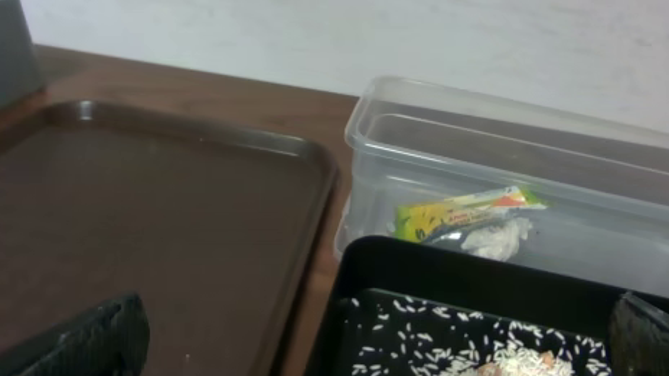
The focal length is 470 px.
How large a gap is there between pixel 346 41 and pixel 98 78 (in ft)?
0.99

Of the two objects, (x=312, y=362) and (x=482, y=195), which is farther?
(x=482, y=195)

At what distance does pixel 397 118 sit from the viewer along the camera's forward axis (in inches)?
15.77

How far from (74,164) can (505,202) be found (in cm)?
35.8

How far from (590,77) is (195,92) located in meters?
0.48

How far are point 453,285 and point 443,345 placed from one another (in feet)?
0.13

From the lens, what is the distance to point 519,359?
0.29 metres

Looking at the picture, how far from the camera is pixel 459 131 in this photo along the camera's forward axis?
395 mm

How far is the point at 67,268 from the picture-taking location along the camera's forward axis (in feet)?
1.06

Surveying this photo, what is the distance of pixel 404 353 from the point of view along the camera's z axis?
0.29 metres

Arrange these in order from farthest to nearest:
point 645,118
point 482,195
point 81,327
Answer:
point 645,118
point 482,195
point 81,327

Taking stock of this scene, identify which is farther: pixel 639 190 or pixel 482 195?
pixel 639 190

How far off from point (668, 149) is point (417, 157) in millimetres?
232

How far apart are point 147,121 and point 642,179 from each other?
46.5 centimetres

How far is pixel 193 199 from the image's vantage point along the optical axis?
1.303 feet

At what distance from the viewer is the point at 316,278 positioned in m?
0.34

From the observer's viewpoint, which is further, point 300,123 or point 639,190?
point 300,123

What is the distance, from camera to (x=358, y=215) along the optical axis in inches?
13.55

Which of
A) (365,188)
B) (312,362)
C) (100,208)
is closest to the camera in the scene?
(312,362)

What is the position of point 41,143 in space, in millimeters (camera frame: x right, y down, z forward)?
(-265, -41, 442)

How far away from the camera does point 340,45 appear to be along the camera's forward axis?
57.8 centimetres

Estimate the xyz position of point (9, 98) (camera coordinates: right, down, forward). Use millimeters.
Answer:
(-335, -93, 503)

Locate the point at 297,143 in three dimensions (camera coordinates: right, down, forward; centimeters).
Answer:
(-3.5, -4.5, 46.7)
